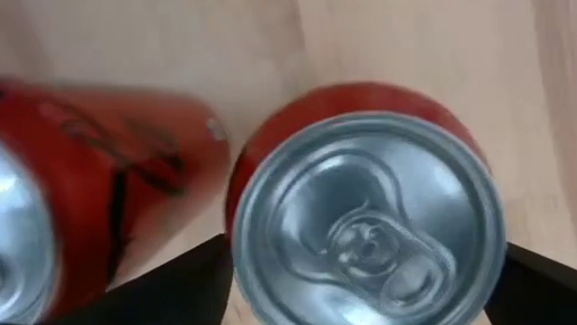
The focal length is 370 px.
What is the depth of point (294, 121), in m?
0.08
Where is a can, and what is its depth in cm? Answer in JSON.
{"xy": [365, 226], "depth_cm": 8.1}
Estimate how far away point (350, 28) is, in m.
0.18
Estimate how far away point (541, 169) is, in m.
0.20
